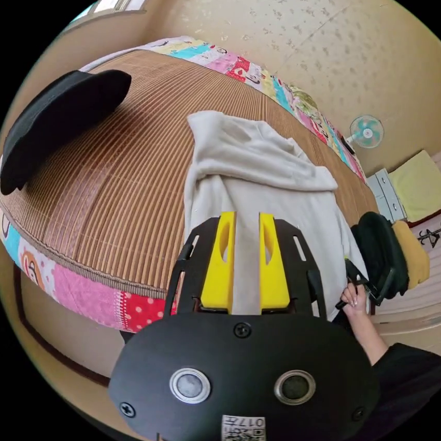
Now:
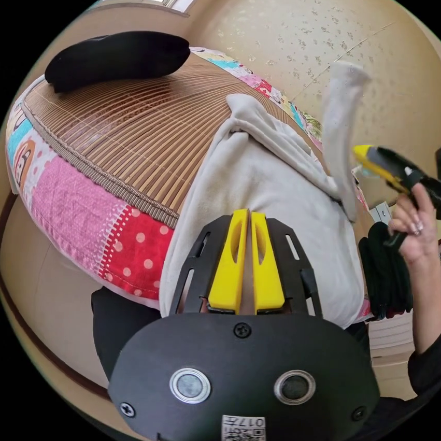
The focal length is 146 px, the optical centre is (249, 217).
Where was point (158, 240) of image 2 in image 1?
[150, 308]
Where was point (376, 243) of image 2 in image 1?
[366, 235]
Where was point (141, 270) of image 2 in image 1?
[146, 325]
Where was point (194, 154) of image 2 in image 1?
[153, 222]
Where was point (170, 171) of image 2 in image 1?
[139, 252]
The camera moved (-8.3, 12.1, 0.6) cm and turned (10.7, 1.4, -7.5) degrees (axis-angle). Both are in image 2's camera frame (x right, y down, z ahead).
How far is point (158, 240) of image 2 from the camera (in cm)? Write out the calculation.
Same point in image 1: (150, 308)
Lens distortion: too large to triangulate
Depth by eye ≈ 12.7 cm
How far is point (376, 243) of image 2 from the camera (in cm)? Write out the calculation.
Same point in image 1: (366, 235)
Lens distortion: too large to triangulate
Depth by eye ≈ 49.5 cm
